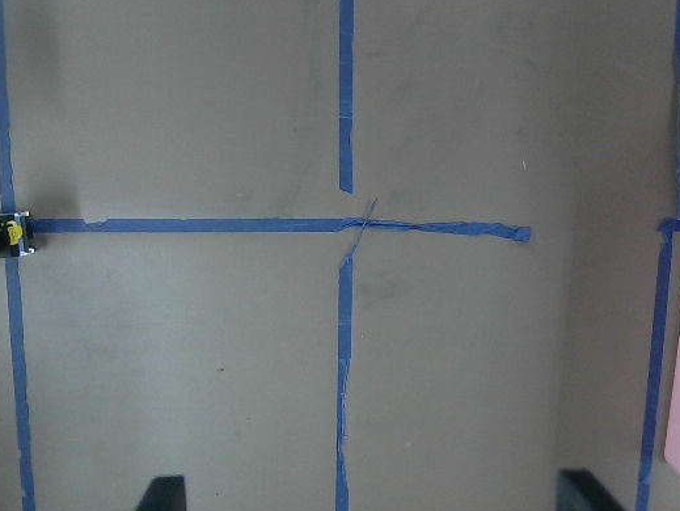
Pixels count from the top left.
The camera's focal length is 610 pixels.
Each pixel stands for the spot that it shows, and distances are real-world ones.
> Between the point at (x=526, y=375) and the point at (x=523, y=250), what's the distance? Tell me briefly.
Looks like 3.7 inches.
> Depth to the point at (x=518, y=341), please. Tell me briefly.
Around 17.9 inches.
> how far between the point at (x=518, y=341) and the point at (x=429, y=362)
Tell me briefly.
Close to 2.7 inches.
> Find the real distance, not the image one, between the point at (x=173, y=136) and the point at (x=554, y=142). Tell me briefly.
Estimated: 10.6 inches.
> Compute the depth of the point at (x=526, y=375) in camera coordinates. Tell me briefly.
Somewhere near 18.1 inches.
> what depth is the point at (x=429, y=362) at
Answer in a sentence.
The camera is 17.9 inches from the point at (x=429, y=362).
